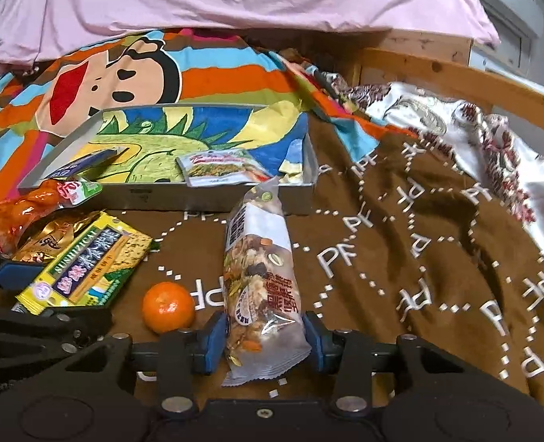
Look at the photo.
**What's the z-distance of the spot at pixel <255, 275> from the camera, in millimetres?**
143

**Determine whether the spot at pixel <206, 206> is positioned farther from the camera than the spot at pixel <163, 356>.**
yep

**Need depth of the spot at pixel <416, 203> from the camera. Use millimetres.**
265

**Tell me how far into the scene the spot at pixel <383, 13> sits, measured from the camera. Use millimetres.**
581

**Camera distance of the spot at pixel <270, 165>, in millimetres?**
357

